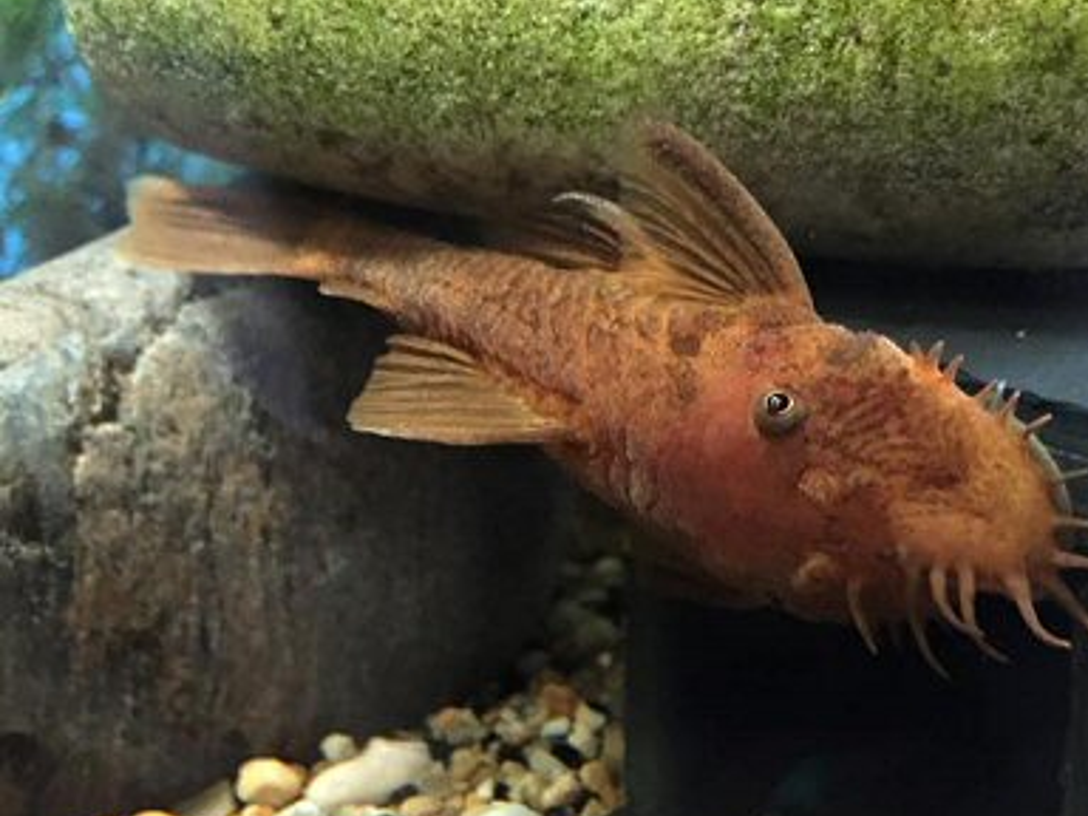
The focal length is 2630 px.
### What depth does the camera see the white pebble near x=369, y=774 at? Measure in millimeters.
342 millimeters

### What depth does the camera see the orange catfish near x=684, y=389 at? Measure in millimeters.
251 millimeters

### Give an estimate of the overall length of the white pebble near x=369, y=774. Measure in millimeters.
16 millimeters

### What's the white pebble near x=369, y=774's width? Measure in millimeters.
7 millimeters

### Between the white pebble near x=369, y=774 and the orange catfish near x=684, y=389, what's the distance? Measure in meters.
0.110 meters

